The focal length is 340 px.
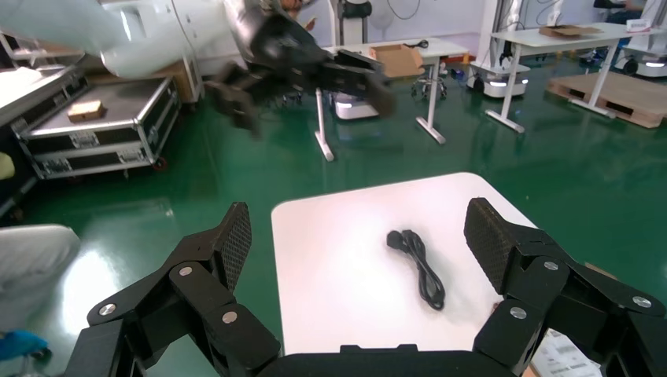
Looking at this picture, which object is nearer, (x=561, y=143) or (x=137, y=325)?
(x=137, y=325)

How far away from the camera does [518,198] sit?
6.194ft

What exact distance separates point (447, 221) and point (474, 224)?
67.0 centimetres

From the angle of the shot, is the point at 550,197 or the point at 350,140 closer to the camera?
the point at 550,197

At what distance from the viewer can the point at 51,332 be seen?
1312mm

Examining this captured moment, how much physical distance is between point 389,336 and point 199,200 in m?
1.690

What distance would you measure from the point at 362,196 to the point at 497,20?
2.968 meters

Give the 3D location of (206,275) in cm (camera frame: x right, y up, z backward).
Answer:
(-3.7, -2.4, -9.7)

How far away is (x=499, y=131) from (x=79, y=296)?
271.7cm

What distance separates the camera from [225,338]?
7.5 cm

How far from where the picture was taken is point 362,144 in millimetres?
2478

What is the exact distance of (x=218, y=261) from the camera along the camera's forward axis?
0.368 feet

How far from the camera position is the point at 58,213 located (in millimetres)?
1906

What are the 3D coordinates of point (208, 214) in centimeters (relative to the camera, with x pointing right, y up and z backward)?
(-69.8, -12.4, -188.3)

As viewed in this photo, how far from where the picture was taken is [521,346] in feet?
0.234

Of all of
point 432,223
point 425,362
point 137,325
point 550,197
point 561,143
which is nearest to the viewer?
point 425,362

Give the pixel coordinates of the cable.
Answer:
(423,268)

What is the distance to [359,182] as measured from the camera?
6.889 ft
